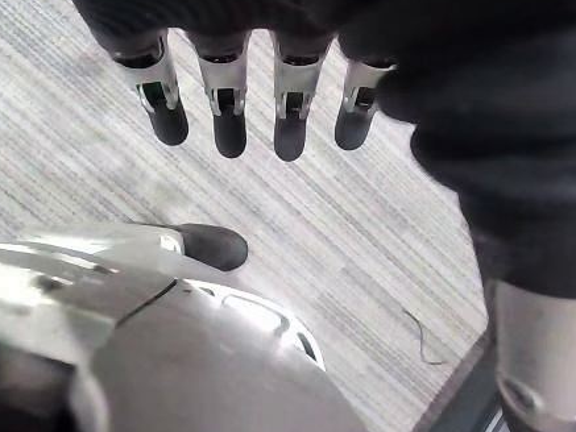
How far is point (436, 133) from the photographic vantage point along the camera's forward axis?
0.068 metres

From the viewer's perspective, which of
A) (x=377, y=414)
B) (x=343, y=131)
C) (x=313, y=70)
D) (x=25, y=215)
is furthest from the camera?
(x=377, y=414)

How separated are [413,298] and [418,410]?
18.5 centimetres

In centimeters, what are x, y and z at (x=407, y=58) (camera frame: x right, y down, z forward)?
(1.8, -2.3, 6.3)

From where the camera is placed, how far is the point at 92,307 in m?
0.121

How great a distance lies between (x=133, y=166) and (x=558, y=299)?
0.565 metres

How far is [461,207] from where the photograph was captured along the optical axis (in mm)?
77

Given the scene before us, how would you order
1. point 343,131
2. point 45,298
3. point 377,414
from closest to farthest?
point 45,298, point 343,131, point 377,414

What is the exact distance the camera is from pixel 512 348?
0.086m

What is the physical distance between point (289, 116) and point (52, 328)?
122mm

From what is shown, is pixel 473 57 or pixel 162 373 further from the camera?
pixel 162 373

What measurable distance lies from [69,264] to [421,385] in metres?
0.636

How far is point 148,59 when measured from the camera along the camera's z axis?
0.434ft

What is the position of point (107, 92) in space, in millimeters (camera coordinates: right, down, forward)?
(-250, -169, 564)

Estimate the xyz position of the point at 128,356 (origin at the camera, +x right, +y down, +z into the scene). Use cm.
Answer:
(-4.1, 3.6, 9.9)

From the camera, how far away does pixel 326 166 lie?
63.6cm

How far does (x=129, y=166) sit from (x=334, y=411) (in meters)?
0.516

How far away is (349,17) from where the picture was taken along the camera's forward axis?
2.57 inches

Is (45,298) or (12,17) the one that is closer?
(45,298)

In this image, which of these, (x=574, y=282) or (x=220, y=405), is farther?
(x=220, y=405)

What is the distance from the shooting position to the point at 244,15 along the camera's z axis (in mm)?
92

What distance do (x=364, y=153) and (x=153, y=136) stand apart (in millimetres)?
323

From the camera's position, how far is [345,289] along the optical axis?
63.0 cm
